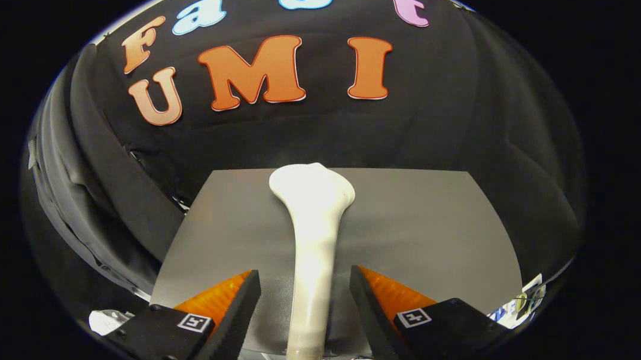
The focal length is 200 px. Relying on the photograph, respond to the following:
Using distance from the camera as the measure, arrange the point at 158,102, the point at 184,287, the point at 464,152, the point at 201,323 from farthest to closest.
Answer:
the point at 464,152, the point at 158,102, the point at 184,287, the point at 201,323

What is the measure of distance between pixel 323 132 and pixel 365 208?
2.121 feet

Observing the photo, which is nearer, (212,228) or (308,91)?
(212,228)

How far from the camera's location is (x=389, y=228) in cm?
24.3

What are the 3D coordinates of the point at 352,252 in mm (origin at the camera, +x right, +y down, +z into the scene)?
(40, 99, 217)

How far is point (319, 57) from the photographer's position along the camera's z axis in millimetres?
608

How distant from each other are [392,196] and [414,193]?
0.141 ft

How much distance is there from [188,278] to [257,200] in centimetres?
17.1

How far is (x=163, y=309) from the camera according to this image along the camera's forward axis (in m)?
0.05

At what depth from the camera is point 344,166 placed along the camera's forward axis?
3.273ft

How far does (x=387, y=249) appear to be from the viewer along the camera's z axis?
21.6 cm

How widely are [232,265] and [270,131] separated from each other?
2.340 feet

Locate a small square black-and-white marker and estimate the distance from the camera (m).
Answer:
[195, 323], 0.049 m

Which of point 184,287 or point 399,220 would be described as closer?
point 184,287

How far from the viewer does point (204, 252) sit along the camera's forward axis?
20.8cm

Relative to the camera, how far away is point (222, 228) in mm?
242

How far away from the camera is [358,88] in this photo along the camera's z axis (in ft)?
2.39

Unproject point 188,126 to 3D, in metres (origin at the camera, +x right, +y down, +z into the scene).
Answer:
(-0.583, -0.291, 0.703)
